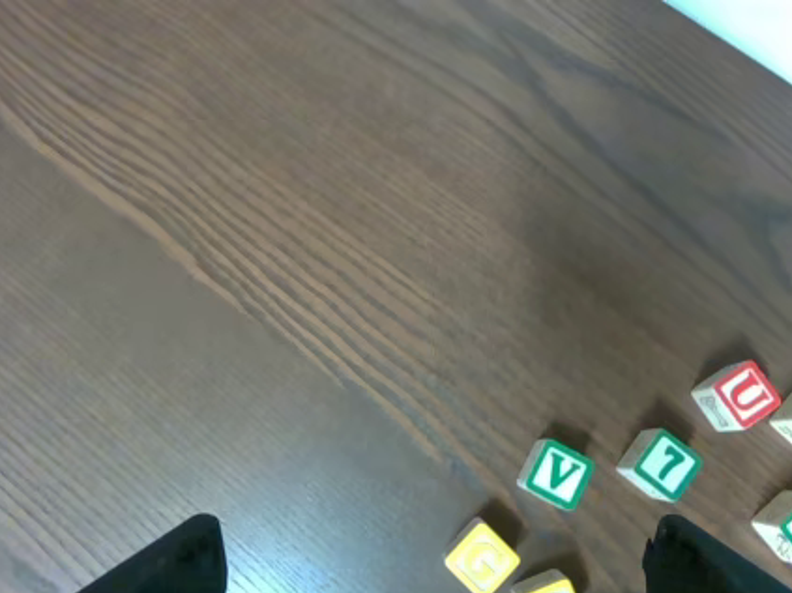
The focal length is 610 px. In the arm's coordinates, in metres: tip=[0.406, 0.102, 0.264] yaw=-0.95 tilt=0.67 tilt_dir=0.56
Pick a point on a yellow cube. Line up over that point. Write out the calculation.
Yellow cube: pixel (484, 560)
Going straight down, the gripper lands at: (407, 491)
Offset right in the image ~ 0.042 m
Offset up in the image ~ -0.035 m
Image right, in the arm's axes = (cos(yaw), sin(yaw)) = (cos(-0.95), sin(-0.95)) = (0.582, -0.813)
Image up, in the arm's axes = (-sin(yaw), cos(yaw)) = (0.813, 0.582)
Move = offset right * image right + offset up * image up = 0.042 * (0.582, -0.813) + (-0.035) * (0.813, 0.582) = (-0.004, -0.055) m
New position = tip + move = (0.406, 0.102) + (-0.004, -0.055) = (0.402, 0.047) m
Distance to move = sqrt((-0.004)**2 + (-0.055)**2) = 0.055 m
Lined up already (within 0.02 m)? 0.055 >= 0.02, so no
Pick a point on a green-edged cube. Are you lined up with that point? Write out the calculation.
Green-edged cube: pixel (558, 470)
Going straight down, the gripper lands at: (407, 491)
Offset right in the image ~ 0.083 m
Offset up in the image ~ 0.012 m
Image right, in the arm's axes = (cos(yaw), sin(yaw)) = (cos(-0.95), sin(-0.95)) = (0.582, -0.813)
Image up, in the arm's axes = (-sin(yaw), cos(yaw)) = (0.813, 0.582)
Move = offset right * image right + offset up * image up = 0.083 * (0.582, -0.813) + 0.012 * (0.813, 0.582) = (0.058, -0.060) m
New position = tip + move = (0.406, 0.102) + (0.058, -0.060) = (0.464, 0.042) m
Distance to move = sqrt(0.058**2 + (-0.060)**2) = 0.083 m
Lined up (within 0.02 m)? 0.083 >= 0.02, so no
